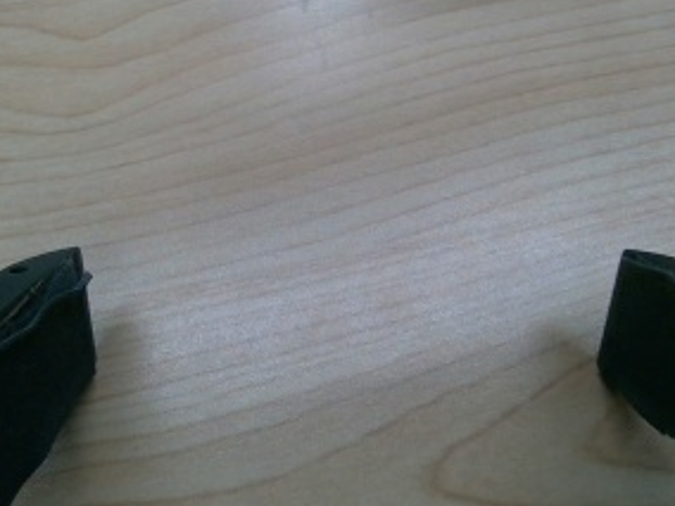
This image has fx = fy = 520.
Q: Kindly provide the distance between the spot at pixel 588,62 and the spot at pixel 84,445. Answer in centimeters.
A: 14.4
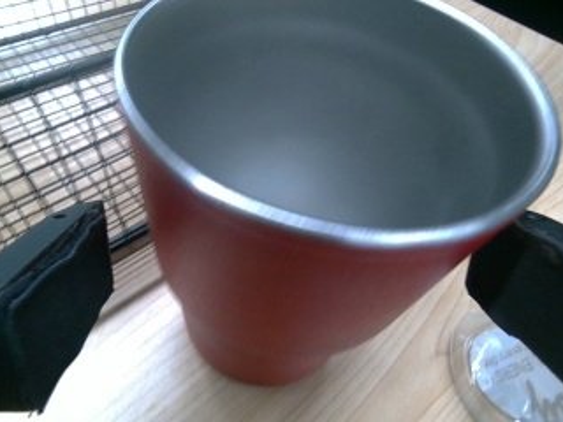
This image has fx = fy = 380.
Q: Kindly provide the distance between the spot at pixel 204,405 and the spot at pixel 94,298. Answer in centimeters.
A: 9.7
